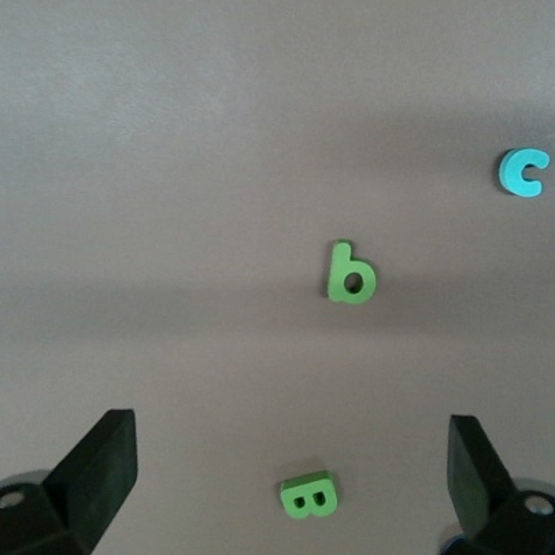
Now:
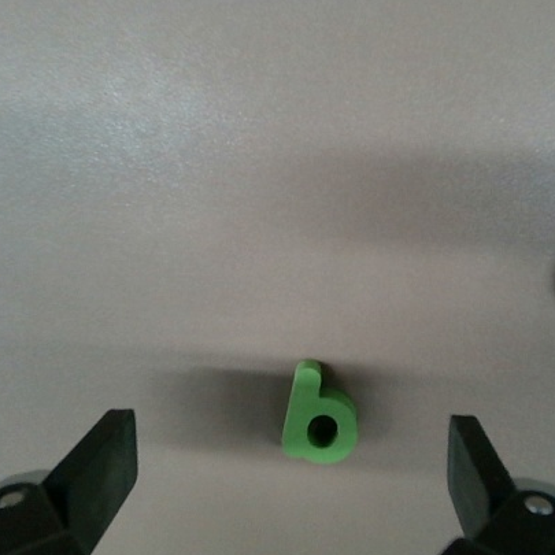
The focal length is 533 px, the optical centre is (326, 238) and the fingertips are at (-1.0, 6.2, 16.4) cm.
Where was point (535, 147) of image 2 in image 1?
[474, 91]
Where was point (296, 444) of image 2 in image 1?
[338, 292]
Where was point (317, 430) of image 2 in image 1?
[350, 282]
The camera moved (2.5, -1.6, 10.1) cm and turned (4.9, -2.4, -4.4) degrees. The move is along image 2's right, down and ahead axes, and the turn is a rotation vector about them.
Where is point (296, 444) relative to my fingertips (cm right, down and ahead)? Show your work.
Match in image 1: (338, 292)
Lens distortion: small
With the camera's turn undone = (338, 292) rotated by (-4.9, 2.4, 4.4) degrees = (355, 340)
Parallax in y = 340 - 444 = -104 px
Pixels from centre = 340 - 238 = 102 px
Depth = (focal length * move down - pixels from centre * move ahead) / parallax = (533 * (-1.6) - 102 * 10.1) / (-104) = (-852.8 - 1030.2) / (-104) = -1883 / (-104) = 18.1 cm
Right of the camera = (x - centre x) * depth / focal length = (296 - 326) * 18.1 / 533 = -1.0 cm
Down from the camera = (y - centre y) * depth / focal length = (444 - 238) * 18.1 / 533 = 7.0 cm
From the fingertips = (right, down, depth) - fingertips = (-1.0, 7.0, 18.1) - (-1.0, 6.2, 16.4) = (0.0, 0.8, 1.7) cm
Would closing now pinch that exact spot? no
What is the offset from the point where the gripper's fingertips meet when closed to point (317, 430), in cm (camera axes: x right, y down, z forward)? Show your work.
Match in image 1: (350, 282)
Lens distortion: small
With the camera's turn undone = (350, 282) rotated by (-4.9, 2.4, 4.4) degrees = (368, 331)
Parallax in y = 331 - 430 = -99 px
Pixels from centre = 331 - 238 = 93 px
Depth = (focal length * move down - pixels from centre * move ahead) / parallax = (533 * (-1.6) - 93 * 10.1) / (-99) = (-852.8 - 939.3) / (-99) = -1792.1 / (-99) = 18.1 cm
Right of the camera = (x - centre x) * depth / focal length = (317 - 326) * 18.1 / 533 = -0.3 cm
Down from the camera = (y - centre y) * depth / focal length = (430 - 238) * 18.1 / 533 = 6.5 cm
From the fingertips = (right, down, depth) - fingertips = (-0.3, 6.5, 18.1) - (-1.0, 6.2, 16.4) = (0.7, 0.3, 1.7) cm
Would closing now pinch that exact spot? no
